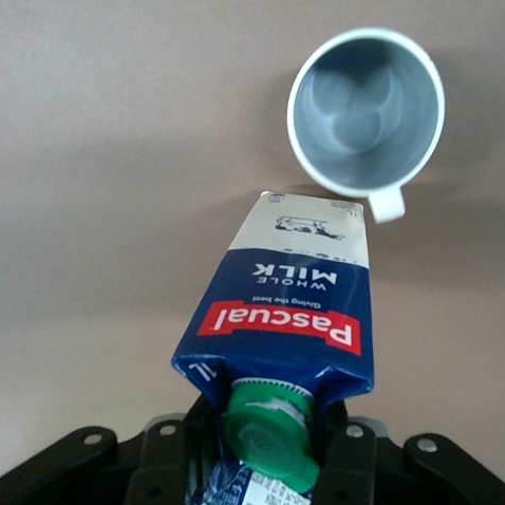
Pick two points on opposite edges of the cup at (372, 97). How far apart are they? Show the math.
Real size ≈ 8.2 cm
Opposite edges: (329, 189), (402, 34)
Size in pixels = √((402 - 329)² + (189 - 34)²) = 171 px
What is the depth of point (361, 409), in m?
0.42
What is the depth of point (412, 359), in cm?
39.1
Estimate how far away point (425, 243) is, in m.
0.34
